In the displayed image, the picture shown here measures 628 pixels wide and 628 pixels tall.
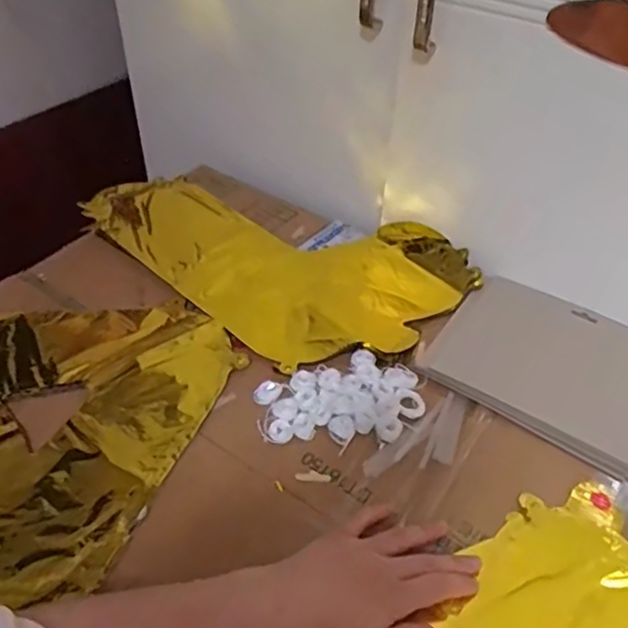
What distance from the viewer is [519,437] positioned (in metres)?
0.545

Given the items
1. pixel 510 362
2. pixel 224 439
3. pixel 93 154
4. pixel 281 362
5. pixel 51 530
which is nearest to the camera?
pixel 51 530

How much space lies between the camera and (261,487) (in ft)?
1.658

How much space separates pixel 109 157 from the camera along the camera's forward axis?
111.7 cm

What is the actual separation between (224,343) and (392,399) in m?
0.167

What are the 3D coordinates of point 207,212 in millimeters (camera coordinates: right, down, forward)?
(-126, -120, 762)

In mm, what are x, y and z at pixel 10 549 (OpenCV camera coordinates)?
(-218, 169, 465)

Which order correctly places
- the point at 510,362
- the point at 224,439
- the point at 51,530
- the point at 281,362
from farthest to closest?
1. the point at 510,362
2. the point at 281,362
3. the point at 224,439
4. the point at 51,530

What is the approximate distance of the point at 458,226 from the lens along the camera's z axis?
692 mm

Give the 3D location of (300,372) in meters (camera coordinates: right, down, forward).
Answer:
(-0.012, 0.053, 0.584)

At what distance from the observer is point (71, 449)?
51.7 centimetres

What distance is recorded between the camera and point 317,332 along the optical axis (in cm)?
62.0

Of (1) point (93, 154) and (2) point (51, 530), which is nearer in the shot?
(2) point (51, 530)

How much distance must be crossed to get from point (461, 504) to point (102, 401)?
0.309m

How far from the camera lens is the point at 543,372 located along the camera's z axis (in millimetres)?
658

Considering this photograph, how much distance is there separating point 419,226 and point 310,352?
22.6 cm

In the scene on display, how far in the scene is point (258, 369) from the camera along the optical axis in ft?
1.940

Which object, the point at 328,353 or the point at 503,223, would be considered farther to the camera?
the point at 503,223

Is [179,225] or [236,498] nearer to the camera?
[236,498]

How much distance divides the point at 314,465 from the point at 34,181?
786 mm

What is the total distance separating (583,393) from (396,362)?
0.210 meters

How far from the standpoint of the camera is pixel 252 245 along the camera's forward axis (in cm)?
73.3

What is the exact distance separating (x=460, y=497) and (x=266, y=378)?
0.195 m
